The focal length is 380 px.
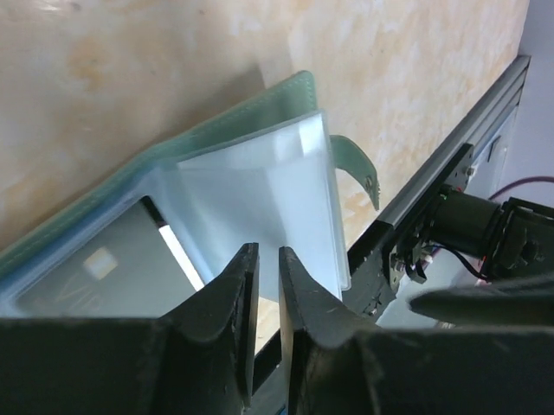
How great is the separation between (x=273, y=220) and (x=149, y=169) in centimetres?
5.4

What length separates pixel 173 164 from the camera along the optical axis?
0.459ft

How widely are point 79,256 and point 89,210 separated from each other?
16 mm

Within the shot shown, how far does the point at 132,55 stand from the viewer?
12.3cm

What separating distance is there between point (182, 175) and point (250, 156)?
0.027m

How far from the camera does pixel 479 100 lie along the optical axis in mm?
482

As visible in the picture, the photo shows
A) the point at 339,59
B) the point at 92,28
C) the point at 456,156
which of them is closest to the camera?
the point at 92,28

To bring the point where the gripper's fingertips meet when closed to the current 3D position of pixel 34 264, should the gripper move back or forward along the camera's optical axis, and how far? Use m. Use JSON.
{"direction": "back", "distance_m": 0.037}

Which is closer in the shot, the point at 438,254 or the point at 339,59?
the point at 339,59

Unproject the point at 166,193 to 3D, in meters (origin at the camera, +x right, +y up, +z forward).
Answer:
(-0.042, 0.005, 0.142)

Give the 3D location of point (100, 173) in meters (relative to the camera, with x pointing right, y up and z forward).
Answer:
(-0.062, 0.012, 0.129)

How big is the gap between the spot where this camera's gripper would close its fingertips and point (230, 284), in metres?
0.051

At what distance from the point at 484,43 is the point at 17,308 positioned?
448mm

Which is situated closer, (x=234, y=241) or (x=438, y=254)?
(x=234, y=241)

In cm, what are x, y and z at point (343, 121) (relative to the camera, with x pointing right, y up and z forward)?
(4.1, 5.4, 23.6)

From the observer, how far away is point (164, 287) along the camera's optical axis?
0.505 ft

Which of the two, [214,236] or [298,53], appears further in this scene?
[298,53]

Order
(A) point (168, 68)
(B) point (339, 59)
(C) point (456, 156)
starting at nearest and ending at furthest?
(A) point (168, 68)
(B) point (339, 59)
(C) point (456, 156)

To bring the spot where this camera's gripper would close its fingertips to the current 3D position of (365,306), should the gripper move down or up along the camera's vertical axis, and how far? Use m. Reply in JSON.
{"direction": "down", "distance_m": 0.079}

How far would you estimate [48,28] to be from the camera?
0.103 metres

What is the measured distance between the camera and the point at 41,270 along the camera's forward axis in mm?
113

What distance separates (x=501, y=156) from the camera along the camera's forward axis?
0.631m

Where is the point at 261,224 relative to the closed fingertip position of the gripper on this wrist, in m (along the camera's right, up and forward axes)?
(-0.002, 0.012, 0.009)

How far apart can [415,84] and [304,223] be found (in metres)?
0.196

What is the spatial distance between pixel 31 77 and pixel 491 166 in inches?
24.97

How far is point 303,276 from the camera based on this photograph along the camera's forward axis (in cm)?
10.9

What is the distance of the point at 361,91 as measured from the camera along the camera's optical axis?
24.0 centimetres
